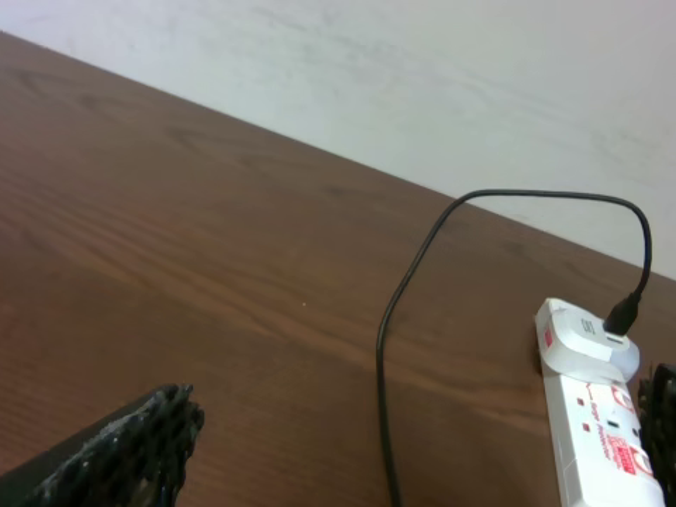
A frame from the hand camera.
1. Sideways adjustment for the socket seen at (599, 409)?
13.5 cm right.
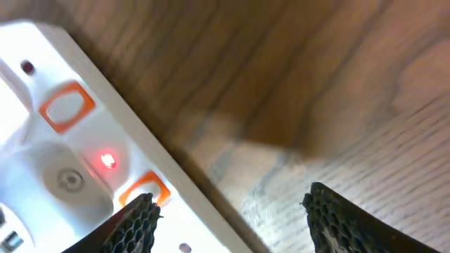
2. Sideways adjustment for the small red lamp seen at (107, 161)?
5.5 cm left.
